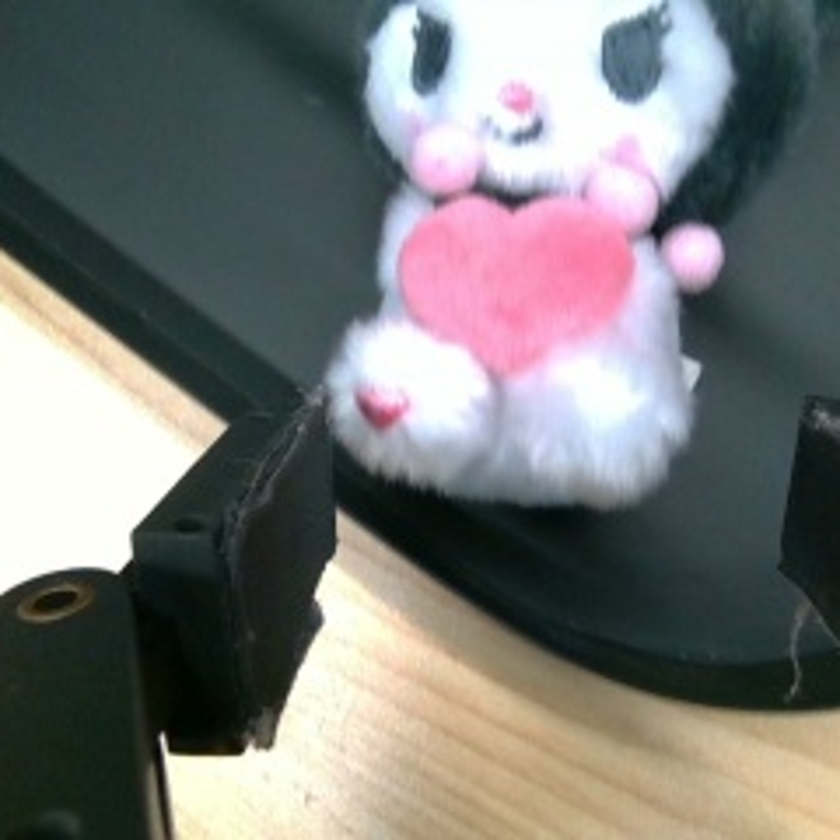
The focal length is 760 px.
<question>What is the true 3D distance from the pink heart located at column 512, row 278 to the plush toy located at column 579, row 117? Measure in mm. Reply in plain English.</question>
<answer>Taking depth into account, the pink heart located at column 512, row 278 and the plush toy located at column 579, row 117 are 27 millimetres apart.</answer>
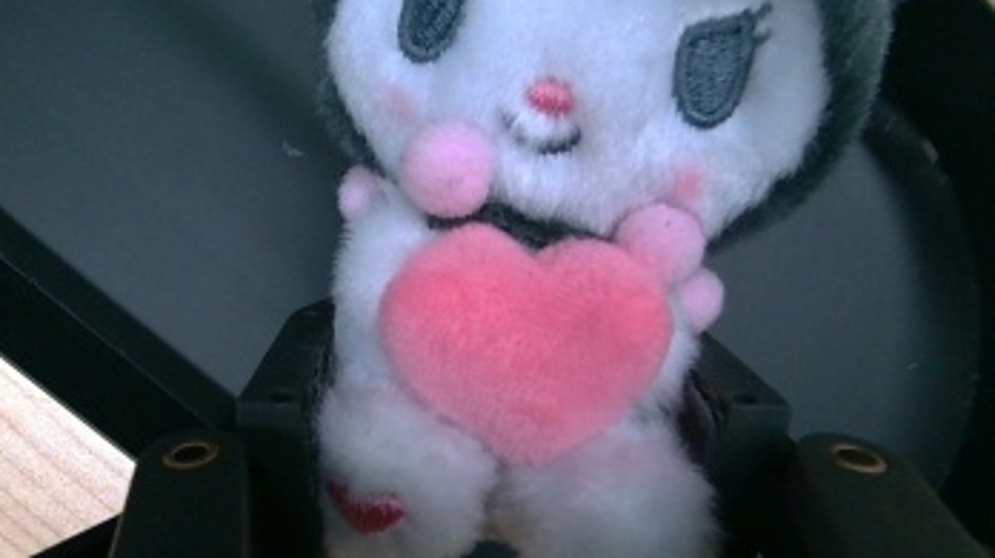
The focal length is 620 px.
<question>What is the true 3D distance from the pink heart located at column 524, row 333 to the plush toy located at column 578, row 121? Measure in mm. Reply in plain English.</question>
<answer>Taking depth into account, the pink heart located at column 524, row 333 and the plush toy located at column 578, row 121 are 21 millimetres apart.</answer>
